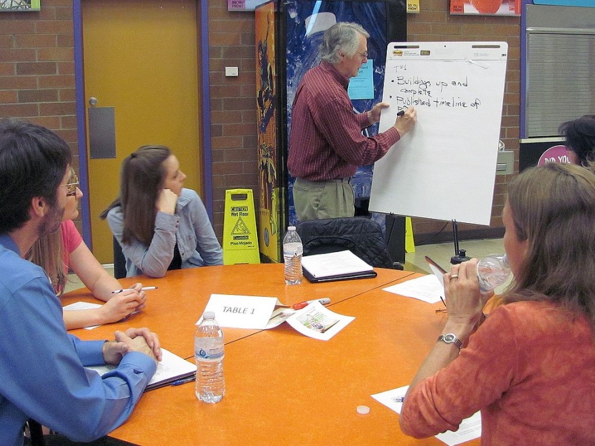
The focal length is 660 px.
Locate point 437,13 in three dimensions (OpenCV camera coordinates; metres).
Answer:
(1.20, -1.80, 5.59)

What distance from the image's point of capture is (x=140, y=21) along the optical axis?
16.5 feet

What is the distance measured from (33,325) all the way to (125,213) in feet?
4.94

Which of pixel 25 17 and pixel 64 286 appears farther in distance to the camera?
pixel 25 17

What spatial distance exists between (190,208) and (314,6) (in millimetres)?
2410

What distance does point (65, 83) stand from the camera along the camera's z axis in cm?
490

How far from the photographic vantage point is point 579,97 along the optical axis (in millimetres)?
6035

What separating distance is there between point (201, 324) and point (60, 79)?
12.6 feet

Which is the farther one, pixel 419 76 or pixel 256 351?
pixel 419 76

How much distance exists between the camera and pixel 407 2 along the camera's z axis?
549 centimetres

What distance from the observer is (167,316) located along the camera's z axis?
2.15 meters

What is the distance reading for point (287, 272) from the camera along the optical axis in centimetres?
250

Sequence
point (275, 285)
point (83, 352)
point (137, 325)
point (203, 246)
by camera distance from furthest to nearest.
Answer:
point (203, 246), point (275, 285), point (137, 325), point (83, 352)

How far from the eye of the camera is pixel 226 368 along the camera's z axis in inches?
68.1

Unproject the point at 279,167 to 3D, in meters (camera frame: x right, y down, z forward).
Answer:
(-0.12, -0.39, 4.67)

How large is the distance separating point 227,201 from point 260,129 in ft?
2.09

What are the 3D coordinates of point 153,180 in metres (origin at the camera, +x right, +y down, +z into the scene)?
(-0.59, -0.17, 2.72)

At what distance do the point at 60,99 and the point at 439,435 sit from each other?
4306 mm

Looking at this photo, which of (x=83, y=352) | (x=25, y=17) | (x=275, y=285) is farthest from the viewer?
(x=25, y=17)

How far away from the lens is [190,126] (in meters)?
5.33

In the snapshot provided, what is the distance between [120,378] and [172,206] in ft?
4.08

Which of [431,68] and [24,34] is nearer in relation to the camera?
[431,68]

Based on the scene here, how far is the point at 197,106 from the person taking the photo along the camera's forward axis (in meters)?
5.32
